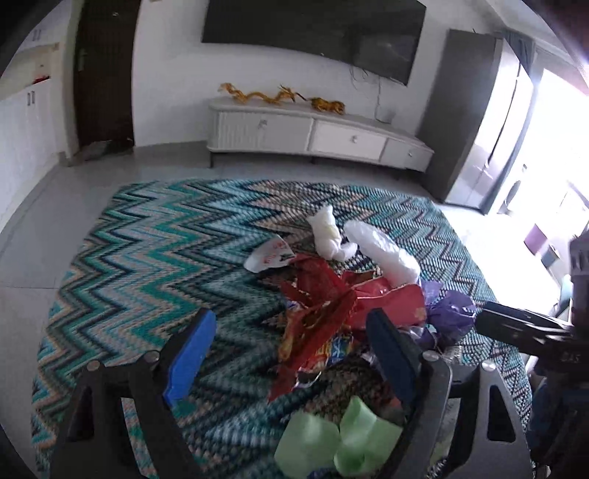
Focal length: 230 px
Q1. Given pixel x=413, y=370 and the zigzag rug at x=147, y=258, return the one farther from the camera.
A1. The zigzag rug at x=147, y=258

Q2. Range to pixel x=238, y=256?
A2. 0.223 meters

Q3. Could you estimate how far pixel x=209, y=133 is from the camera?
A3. 1.217 meters

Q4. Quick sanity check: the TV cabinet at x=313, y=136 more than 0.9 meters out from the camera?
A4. Yes

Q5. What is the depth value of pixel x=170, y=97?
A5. 1.112 meters

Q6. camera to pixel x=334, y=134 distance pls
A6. 1.367 meters

